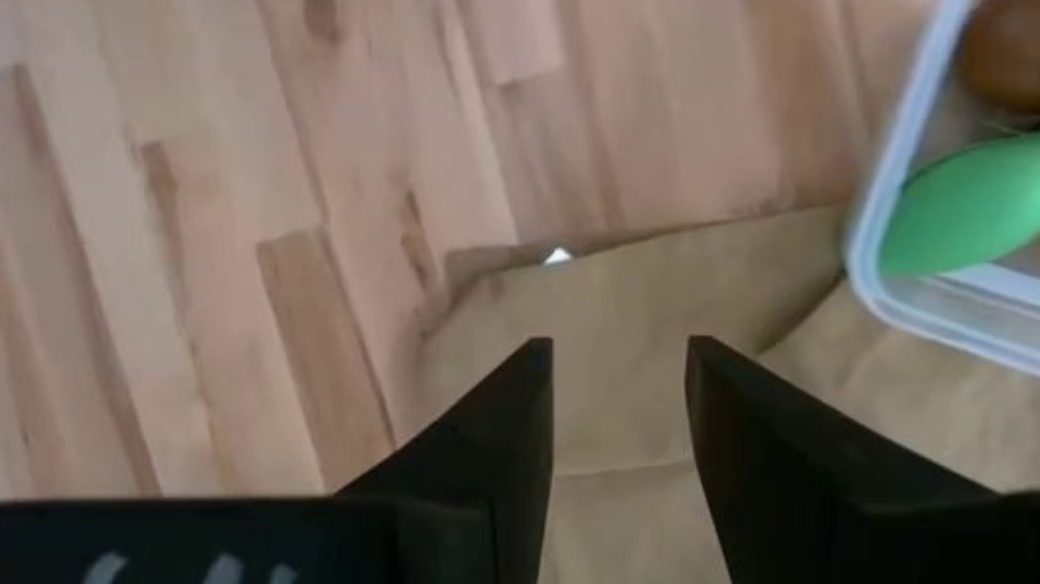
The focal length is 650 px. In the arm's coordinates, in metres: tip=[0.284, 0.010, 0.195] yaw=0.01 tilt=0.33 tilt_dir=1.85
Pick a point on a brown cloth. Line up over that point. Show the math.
Brown cloth: pixel (654, 332)
Spot straight below the gripper: (626, 273)
Gap right in the picture ≈ 0.014 m
Gap up in the picture ≈ -0.028 m
Picture right, in the arm's axes = (cos(yaw), sin(yaw)) = (cos(0.01), sin(0.01)) = (1.000, 0.010)
Picture up, in the arm's axes = (-sin(yaw), cos(yaw)) = (-0.010, 1.000)
Move = gap right × picture right + gap up × picture up = 0.014 × (1.000, 0.010) + (-0.028) × (-0.010, 1.000) = (0.014, -0.028) m
Goal = tip + move = (0.284, 0.010) + (0.014, -0.028) = (0.298, -0.018) m
Length of the move = √(0.014² + (-0.028)²) = 0.031 m
Lined up before the move (within 0.02 m)? 0.031 ≥ 0.02, so no
